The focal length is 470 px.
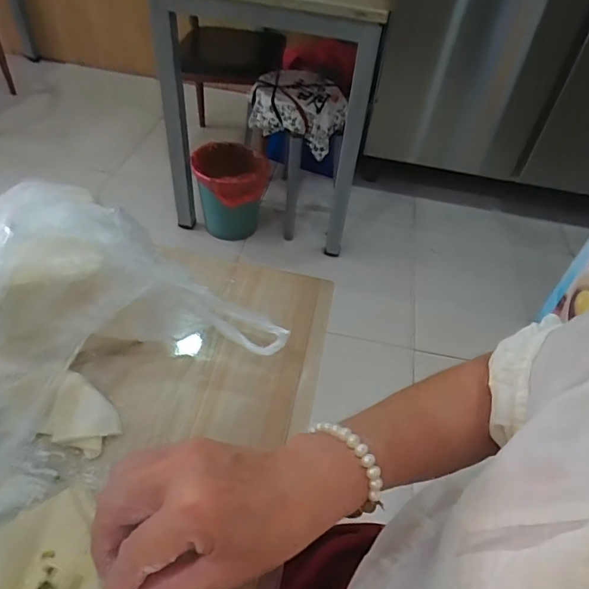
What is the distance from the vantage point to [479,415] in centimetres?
32.7

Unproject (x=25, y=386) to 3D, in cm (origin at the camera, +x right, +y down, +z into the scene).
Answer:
(-17.6, 6.1, 30.8)

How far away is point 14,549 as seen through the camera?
0.254 meters

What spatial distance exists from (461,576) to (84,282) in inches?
11.22

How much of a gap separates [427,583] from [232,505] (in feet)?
0.490

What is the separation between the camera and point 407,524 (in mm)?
400

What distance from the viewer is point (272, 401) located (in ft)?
1.142

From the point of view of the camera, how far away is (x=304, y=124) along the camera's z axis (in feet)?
4.512

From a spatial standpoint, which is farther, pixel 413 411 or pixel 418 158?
pixel 418 158

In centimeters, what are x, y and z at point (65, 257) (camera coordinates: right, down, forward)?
(-15.0, -2.4, 31.0)

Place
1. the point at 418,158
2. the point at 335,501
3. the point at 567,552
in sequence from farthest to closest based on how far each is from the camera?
the point at 418,158, the point at 335,501, the point at 567,552

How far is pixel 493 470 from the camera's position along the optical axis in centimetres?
26.1

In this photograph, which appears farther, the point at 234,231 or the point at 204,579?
the point at 234,231

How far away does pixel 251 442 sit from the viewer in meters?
0.320

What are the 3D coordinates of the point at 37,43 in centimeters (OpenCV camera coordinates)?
(-128.3, -125.2, 239.4)

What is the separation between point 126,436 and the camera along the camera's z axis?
0.318m

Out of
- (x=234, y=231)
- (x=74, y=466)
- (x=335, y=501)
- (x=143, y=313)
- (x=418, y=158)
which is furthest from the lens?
(x=418, y=158)

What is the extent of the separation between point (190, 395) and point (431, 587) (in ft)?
0.658

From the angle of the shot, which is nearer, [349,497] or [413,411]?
[349,497]

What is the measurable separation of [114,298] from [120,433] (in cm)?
9.2

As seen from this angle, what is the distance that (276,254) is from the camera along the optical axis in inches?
64.98

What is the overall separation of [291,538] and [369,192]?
1761mm

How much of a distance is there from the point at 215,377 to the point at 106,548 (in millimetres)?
143
